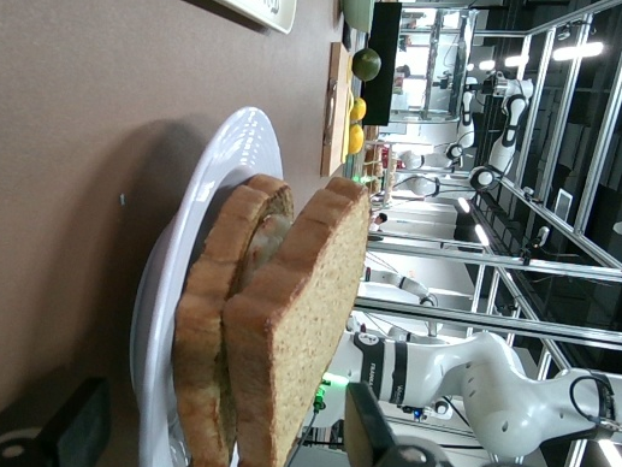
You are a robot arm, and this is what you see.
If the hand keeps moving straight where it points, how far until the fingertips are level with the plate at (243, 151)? Approx. 7.2 centimeters.
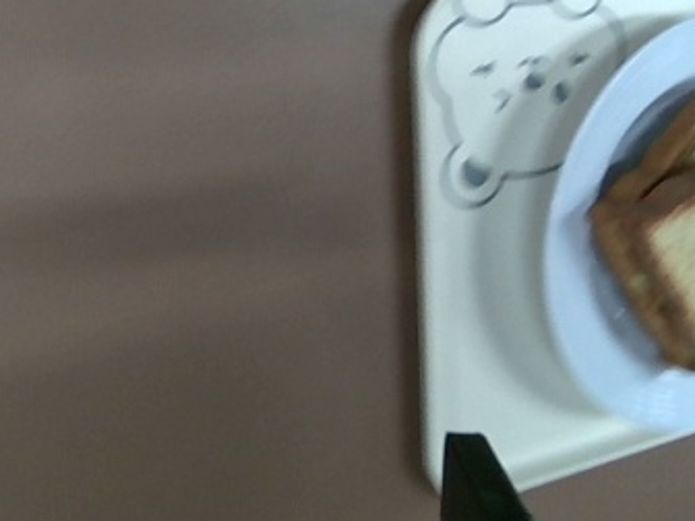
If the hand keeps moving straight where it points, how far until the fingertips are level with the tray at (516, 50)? Approx. 23.4 centimeters.
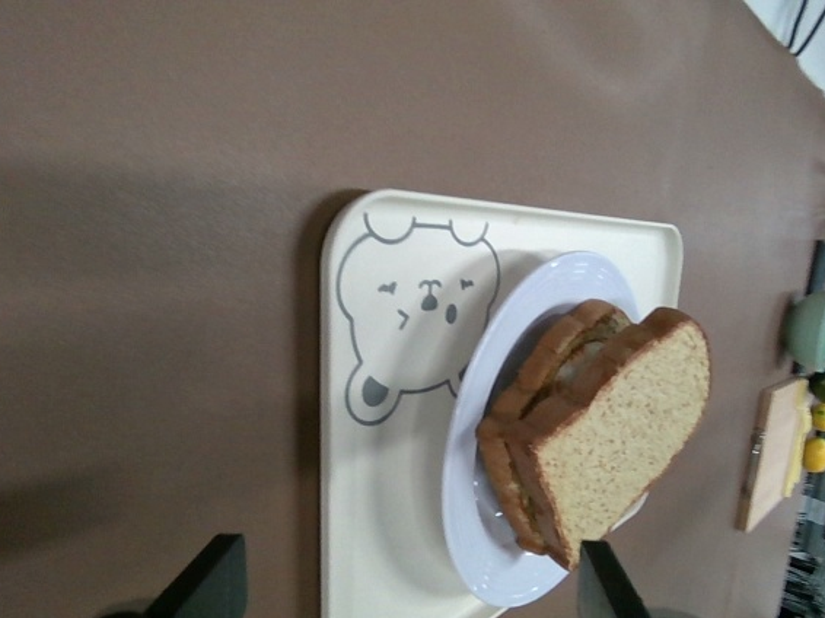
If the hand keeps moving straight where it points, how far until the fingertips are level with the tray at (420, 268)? Approx. 12.7 centimeters.
